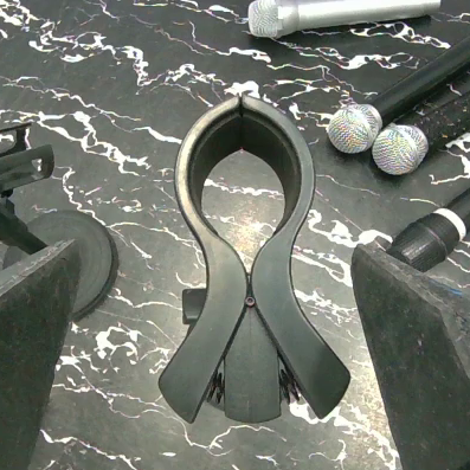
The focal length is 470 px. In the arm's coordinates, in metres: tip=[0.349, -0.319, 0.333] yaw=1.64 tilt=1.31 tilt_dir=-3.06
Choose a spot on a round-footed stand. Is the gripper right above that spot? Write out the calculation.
Round-footed stand: at (68, 224)
Going straight down, the gripper lands at: (215, 254)
Error right in the picture ≈ -0.166 m
Error up in the picture ≈ 0.127 m
Picture right, in the arm's axes = (cos(yaw), sin(yaw)) = (cos(1.64), sin(1.64)) = (-0.069, 0.998)
Picture up, in the arm's axes = (-sin(yaw), cos(yaw)) = (-0.998, -0.069)
Move = error right × picture right + error up × picture up = -0.166 × (-0.069, 0.998) + 0.127 × (-0.998, -0.069) = (-0.115, -0.174) m
Target = tip + move = (0.349, -0.319) + (-0.115, -0.174) = (0.234, -0.493) m
Distance to move = √((-0.115)² + (-0.174)²) = 0.209 m
Lined up (within 0.02 m)? 0.209 ≥ 0.02, so no
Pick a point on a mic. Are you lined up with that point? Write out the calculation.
Mic: at (354, 128)
Going straight down, the gripper lands at: (215, 254)
Error right in the picture ≈ 0.127 m
Error up in the picture ≈ 0.217 m
Picture right, in the arm's axes = (cos(yaw), sin(yaw)) = (cos(1.64), sin(1.64)) = (-0.069, 0.998)
Picture up, in the arm's axes = (-sin(yaw), cos(yaw)) = (-0.998, -0.069)
Move = error right × picture right + error up × picture up = 0.127 × (-0.069, 0.998) + 0.217 × (-0.998, -0.069) = (-0.225, 0.112) m
Target = tip + move = (0.349, -0.319) + (-0.225, 0.112) = (0.124, -0.207) m
Distance to move = √((-0.225)² + 0.112²) = 0.251 m
Lined up (within 0.02 m)? 0.251 ≥ 0.02, so no
